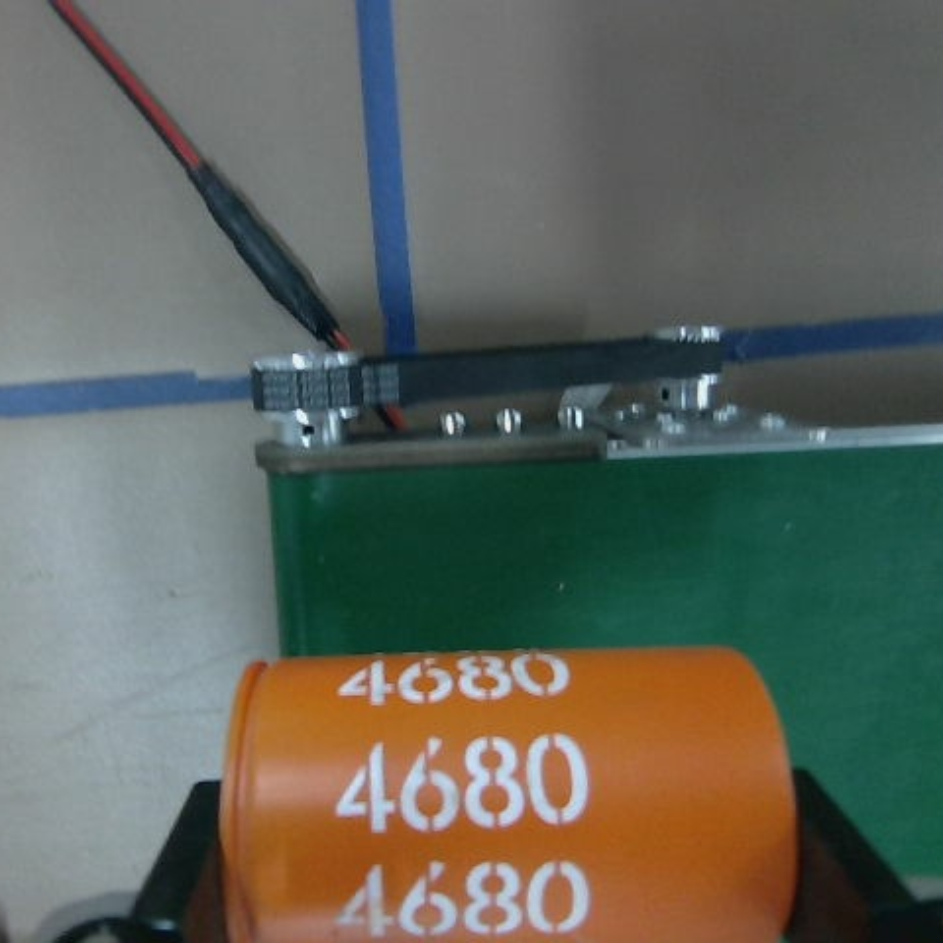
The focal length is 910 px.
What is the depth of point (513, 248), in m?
0.273
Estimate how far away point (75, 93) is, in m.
0.258
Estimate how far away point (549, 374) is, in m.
0.224
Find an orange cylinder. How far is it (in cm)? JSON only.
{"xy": [586, 796], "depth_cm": 12.9}
